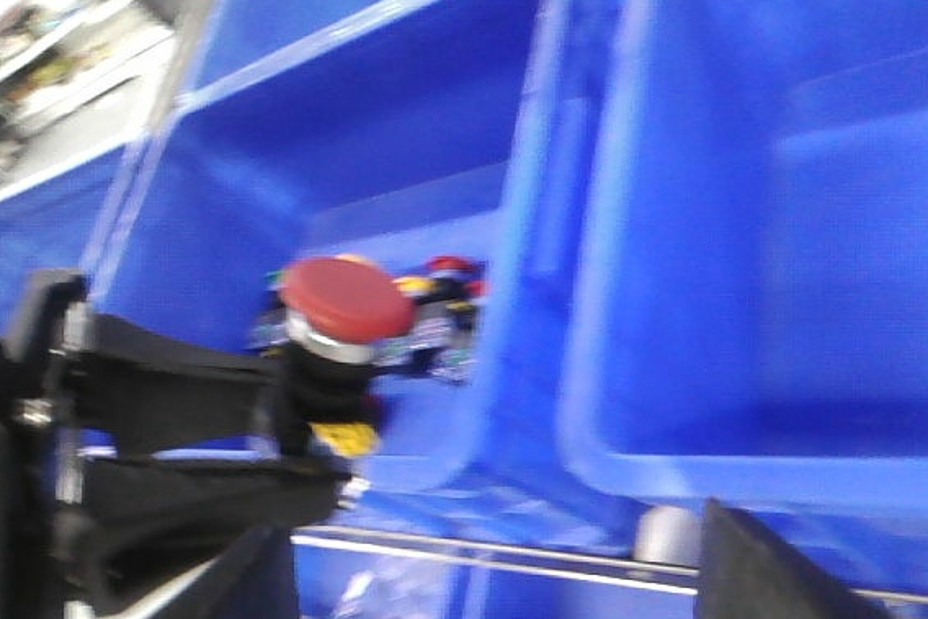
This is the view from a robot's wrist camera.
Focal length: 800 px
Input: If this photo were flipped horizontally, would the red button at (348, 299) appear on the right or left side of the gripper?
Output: right
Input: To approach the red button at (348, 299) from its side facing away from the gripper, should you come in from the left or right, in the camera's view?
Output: left
